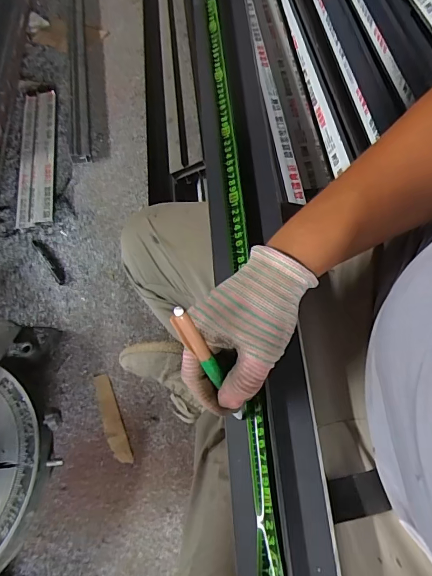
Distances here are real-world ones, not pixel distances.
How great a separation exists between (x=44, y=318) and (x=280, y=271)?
24.16 inches

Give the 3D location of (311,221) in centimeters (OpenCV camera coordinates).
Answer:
(7.6, -5.3, 30.8)

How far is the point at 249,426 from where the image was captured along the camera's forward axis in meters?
0.347

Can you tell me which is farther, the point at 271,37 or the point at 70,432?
the point at 271,37

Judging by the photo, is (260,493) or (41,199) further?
(41,199)

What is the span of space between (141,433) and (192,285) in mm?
320

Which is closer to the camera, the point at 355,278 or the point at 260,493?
the point at 260,493

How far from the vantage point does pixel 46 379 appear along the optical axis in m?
0.707

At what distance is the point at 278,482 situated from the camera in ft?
1.051

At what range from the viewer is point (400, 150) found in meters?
0.296

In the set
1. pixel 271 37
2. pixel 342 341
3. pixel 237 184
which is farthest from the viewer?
pixel 271 37

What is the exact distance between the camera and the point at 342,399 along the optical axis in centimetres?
35.9

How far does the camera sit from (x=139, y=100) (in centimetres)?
106.9

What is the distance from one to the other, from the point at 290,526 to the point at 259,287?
0.625 ft

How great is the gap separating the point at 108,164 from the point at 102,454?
0.659m

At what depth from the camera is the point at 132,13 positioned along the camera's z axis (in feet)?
4.159

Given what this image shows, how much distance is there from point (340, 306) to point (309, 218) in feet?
0.359

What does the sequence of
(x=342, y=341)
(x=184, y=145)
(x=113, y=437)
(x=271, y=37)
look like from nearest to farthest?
(x=342, y=341) < (x=113, y=437) < (x=184, y=145) < (x=271, y=37)

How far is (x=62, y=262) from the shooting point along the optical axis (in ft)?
2.718

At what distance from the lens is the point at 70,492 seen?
62.1cm

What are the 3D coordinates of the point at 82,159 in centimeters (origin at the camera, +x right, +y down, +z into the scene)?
(-33.0, -31.7, 95.7)

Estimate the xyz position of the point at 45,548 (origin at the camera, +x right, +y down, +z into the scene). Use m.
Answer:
(-0.258, 0.395, 0.587)

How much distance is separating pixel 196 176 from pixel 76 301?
0.363 metres
